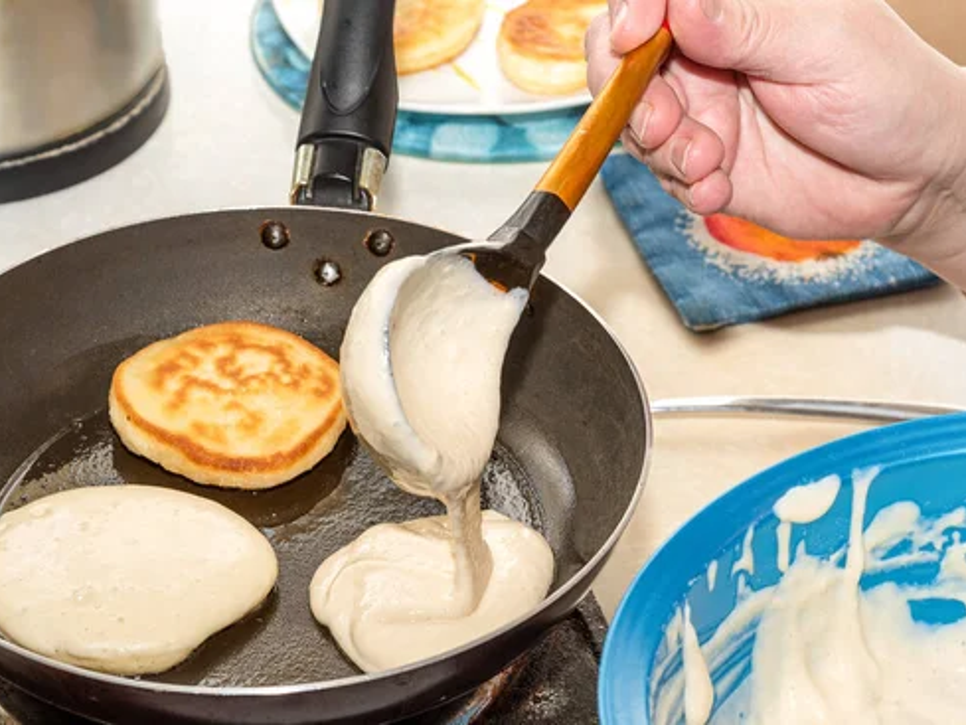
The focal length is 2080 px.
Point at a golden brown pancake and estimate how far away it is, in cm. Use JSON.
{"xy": [230, 405], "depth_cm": 79.5}
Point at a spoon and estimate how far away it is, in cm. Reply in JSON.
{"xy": [467, 319], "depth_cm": 70.4}
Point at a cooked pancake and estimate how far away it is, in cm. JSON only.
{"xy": [119, 577], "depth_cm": 71.7}
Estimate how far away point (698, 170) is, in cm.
82.4
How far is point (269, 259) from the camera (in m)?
0.84
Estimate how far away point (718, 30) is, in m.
0.76
